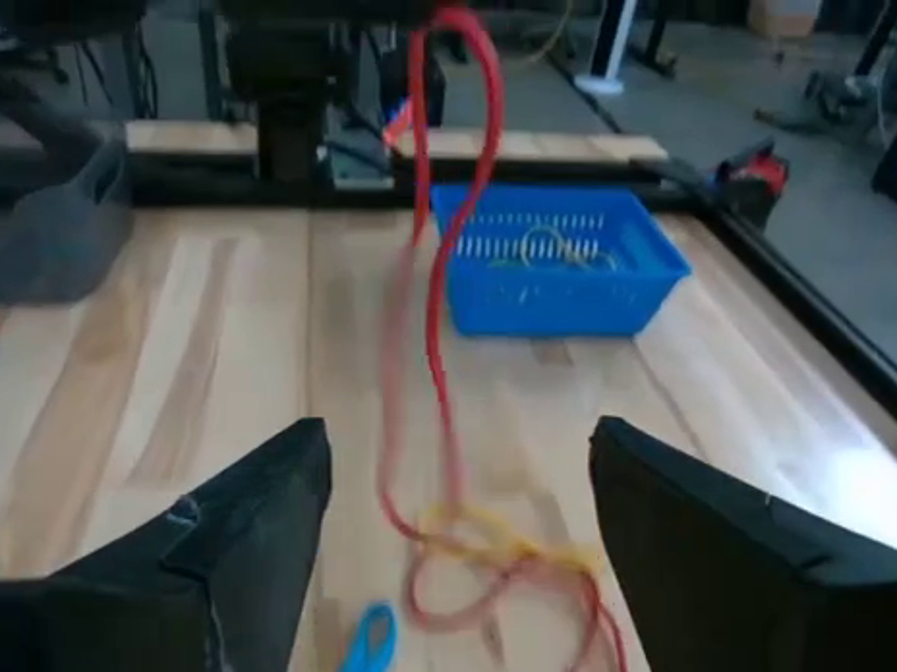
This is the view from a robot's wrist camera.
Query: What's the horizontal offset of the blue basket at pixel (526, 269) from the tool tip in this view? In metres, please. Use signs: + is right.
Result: 0.058
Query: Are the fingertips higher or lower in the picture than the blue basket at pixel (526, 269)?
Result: lower
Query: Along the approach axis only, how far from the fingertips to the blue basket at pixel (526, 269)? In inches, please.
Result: 10.6
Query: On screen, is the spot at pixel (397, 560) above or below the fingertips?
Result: below
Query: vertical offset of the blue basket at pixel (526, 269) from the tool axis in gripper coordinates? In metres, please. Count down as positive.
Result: 0.035
